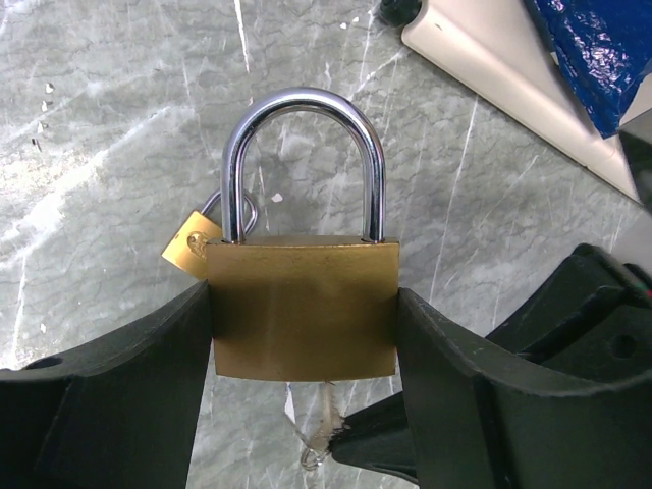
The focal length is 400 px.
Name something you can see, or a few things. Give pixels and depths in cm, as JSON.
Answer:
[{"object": "padlock", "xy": [302, 295], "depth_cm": 13.5}]

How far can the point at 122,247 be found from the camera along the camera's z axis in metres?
0.21

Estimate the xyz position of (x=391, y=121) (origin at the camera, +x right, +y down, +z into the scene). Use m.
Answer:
(0.047, -0.089, 0.281)

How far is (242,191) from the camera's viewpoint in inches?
5.45

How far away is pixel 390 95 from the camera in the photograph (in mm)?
280

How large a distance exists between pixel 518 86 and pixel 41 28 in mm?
296

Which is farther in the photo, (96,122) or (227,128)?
(227,128)

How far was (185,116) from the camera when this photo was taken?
222mm

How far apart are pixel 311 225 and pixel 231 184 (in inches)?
5.08

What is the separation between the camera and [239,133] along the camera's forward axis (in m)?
0.13

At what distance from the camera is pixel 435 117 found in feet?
0.98

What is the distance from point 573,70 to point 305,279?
28.7 centimetres

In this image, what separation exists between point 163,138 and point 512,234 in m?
0.29

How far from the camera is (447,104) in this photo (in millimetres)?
302

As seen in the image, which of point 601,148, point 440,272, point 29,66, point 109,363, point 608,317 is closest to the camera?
point 109,363

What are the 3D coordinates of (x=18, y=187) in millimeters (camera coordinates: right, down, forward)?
(-148, -29, 191)

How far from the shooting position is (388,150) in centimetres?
28.3

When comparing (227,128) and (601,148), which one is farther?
(601,148)
